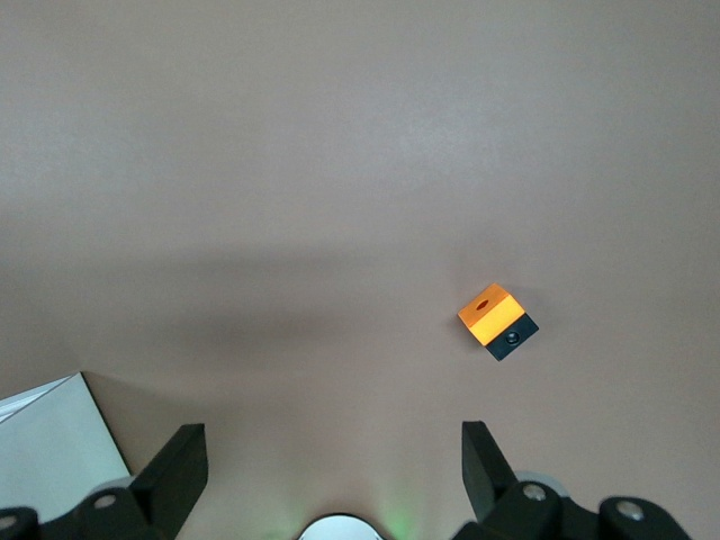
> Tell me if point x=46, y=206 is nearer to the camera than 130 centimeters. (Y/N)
Y
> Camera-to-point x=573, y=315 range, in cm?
It's 64.8 centimeters away.
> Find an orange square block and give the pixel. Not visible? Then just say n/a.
x=495, y=321
